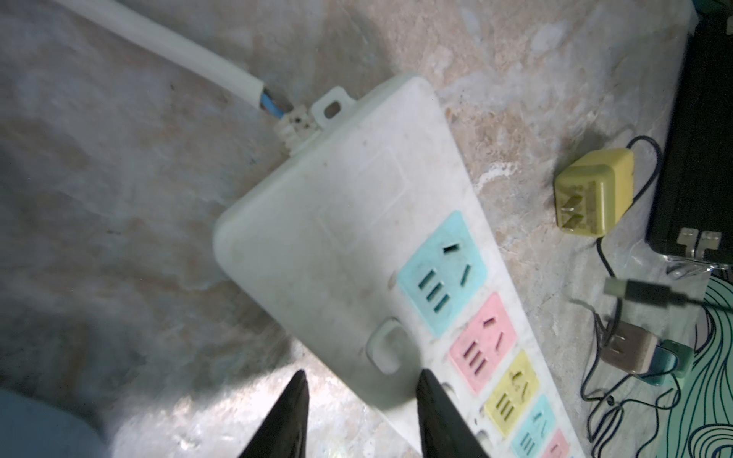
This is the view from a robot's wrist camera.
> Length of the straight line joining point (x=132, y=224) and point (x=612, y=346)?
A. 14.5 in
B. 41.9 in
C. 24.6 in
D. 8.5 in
A. 14.5 in
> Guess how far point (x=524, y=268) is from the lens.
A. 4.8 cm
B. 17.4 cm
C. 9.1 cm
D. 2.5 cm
B. 17.4 cm
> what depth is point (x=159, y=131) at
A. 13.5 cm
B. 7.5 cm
B. 7.5 cm
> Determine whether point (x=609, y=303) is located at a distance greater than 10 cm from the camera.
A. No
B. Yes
B. Yes
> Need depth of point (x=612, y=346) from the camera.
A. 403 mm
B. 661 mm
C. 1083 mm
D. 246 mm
D. 246 mm
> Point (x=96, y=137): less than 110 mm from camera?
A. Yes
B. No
A. Yes
